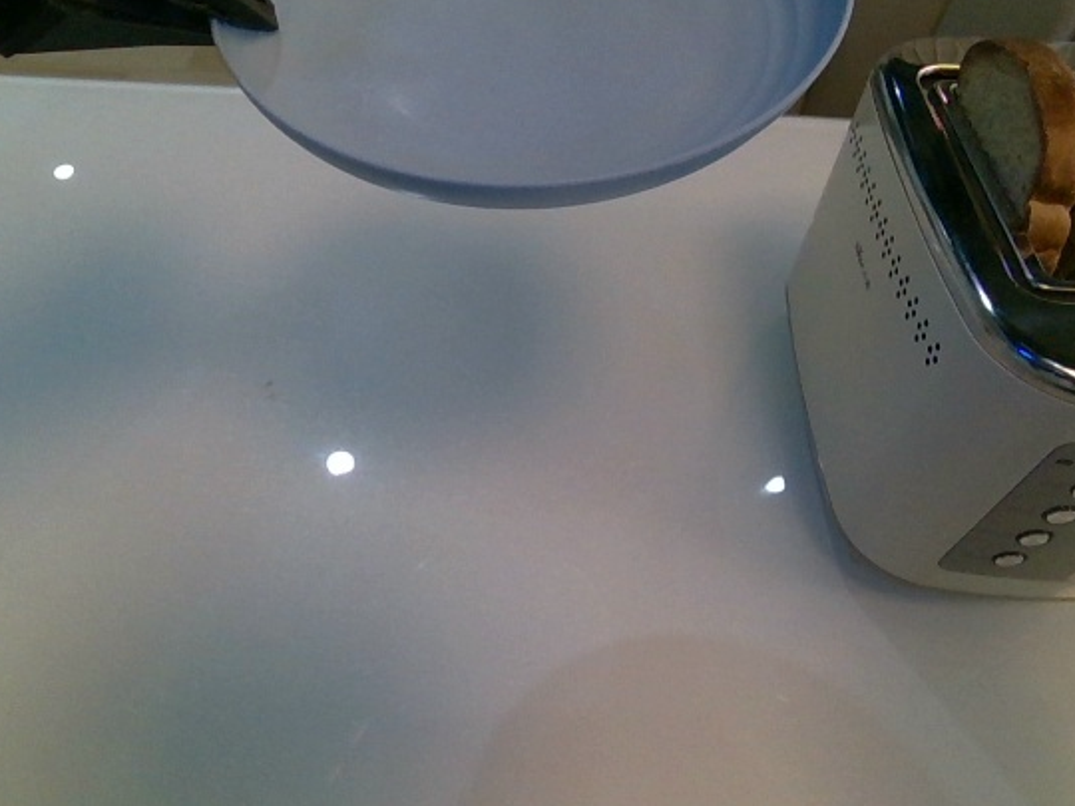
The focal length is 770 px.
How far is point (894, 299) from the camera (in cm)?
36.1
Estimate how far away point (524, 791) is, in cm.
36.3
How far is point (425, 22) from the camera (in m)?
0.279
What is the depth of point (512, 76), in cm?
25.0
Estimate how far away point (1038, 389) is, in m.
0.291
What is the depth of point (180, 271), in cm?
60.8
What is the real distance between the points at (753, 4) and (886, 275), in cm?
17.0
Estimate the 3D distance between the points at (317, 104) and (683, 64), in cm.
12.2
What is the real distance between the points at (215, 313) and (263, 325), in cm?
4.9
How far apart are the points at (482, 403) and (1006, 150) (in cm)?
30.2
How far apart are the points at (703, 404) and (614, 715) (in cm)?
22.9
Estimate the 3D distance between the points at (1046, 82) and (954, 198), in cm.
5.4
